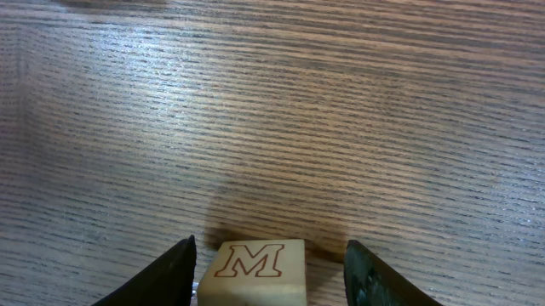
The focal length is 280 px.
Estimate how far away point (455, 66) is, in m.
0.089
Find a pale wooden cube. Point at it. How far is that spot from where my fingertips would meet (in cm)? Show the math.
Where the fingertips would meet: pixel (269, 253), depth ≈ 9.5 cm
Pale wooden cube: pixel (254, 275), depth ≈ 7.9 cm
Forward = object depth - fingertip depth = 7.9 - 9.5 = -1.6 cm
Right of the fingertips ≈ -0.4 cm
Down from the fingertips ≈ 0.1 cm
Total distance = √(forward² + right² + down²) = √((-1.6)² + (-0.4)² + 0.1²) = 1.7 cm
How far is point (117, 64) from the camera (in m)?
0.101
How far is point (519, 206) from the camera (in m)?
0.092
